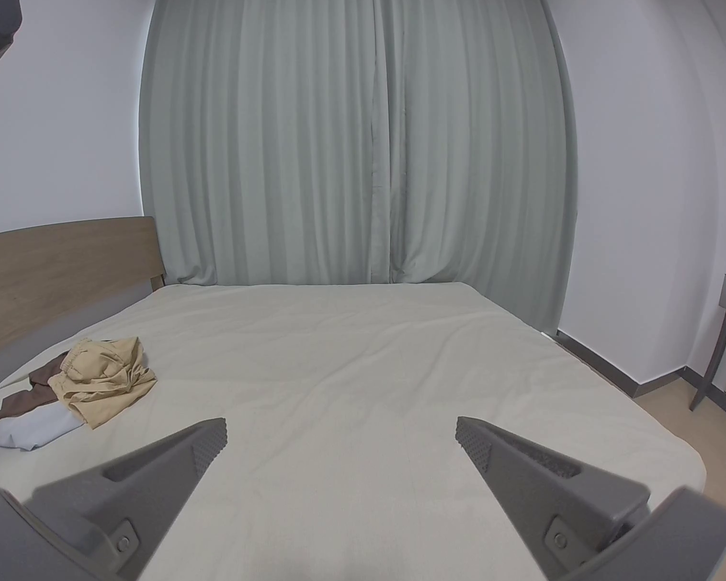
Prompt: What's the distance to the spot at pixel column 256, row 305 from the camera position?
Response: 1.08 meters.

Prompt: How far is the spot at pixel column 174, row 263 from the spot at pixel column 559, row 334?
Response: 2.64 meters.

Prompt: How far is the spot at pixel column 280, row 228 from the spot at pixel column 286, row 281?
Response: 0.32 meters.

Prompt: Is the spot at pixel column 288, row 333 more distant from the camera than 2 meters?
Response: No.

